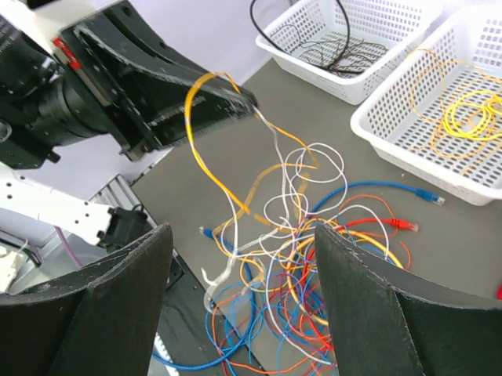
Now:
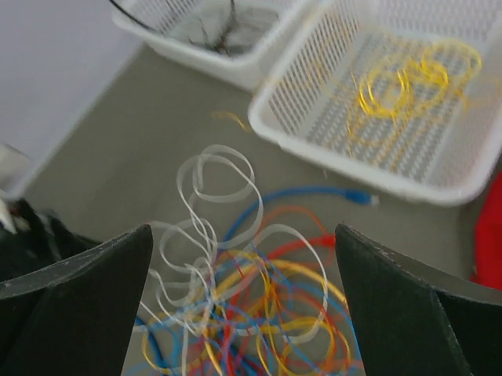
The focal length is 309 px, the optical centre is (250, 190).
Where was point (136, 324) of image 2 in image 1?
[238, 255]
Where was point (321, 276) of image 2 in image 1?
[384, 246]
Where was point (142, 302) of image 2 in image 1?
[244, 241]
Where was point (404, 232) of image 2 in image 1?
[460, 227]
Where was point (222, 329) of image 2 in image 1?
[301, 268]
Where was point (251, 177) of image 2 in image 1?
[342, 168]
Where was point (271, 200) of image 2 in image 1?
[355, 187]
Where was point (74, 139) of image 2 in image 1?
hidden
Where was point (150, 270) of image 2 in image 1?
[254, 221]
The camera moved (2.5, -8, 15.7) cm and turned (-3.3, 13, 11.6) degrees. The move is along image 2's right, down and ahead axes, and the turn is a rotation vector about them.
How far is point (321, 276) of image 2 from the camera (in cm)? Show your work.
Same point in image 1: (384, 246)
Lens distortion: small
Without the rotation = (384, 246) rotated by (3.3, -13, -11.6) degrees = (313, 205)
Shift in y = 205 - 276 = -71 px
Pixels from centre = 205 - 190 = 15 px
Depth = (focal length * move down - pixels from centre * move ahead) / shift = (309 * (-8) - 15 * 15.7) / (-71) = (-2472 - 235.5) / (-71) = -2707.5 / (-71) = 38.1 cm
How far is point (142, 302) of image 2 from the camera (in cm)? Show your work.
Same point in image 1: (244, 241)
Lens distortion: small
Without the rotation = (244, 241) rotated by (3.3, -13, -11.6) degrees = (182, 231)
Shift in y = 231 - 302 = -71 px
Pixels from centre = 231 - 190 = 41 px
Depth = (focal length * move down - pixels from centre * move ahead) / shift = (309 * (-8) - 41 * 15.7) / (-71) = (-2472 - 643.7) / (-71) = -3115.7 / (-71) = 43.9 cm
